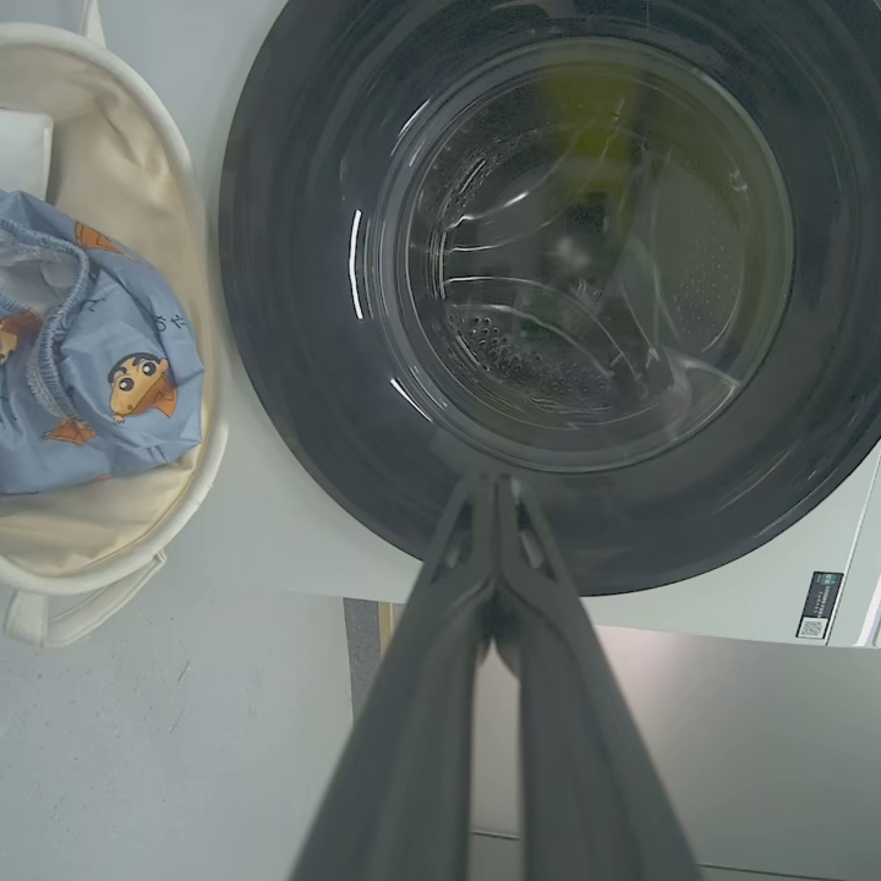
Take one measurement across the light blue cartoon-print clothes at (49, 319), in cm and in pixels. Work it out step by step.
True span ~ 18.1 cm
Endpoints: (36, 196), (67, 486)
Apparent span = sqrt((67 - 36)**2 + (486 - 196)**2) = 292 px
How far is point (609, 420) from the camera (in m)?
0.473
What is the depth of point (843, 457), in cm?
41.9
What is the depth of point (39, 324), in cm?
32.6
